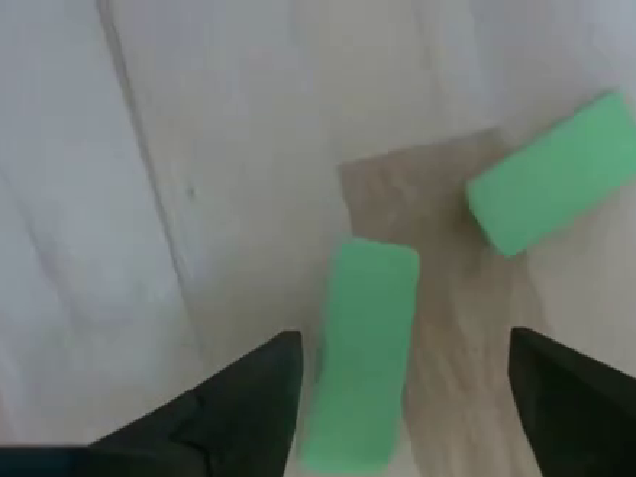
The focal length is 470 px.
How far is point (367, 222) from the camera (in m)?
0.122
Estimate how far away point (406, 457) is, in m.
0.126
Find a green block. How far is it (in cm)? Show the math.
Pixel: (557, 179)
Edge pixels: (536, 138), (583, 211)
Span in the image = √((583 − 536)² + (211 − 138)²) = 87 px
Real span ≈ 2.3 cm
Depth = focal length × real span ÷ span in the image = 470 × 2.3 ÷ 87 = 12.4 cm
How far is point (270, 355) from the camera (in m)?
0.089
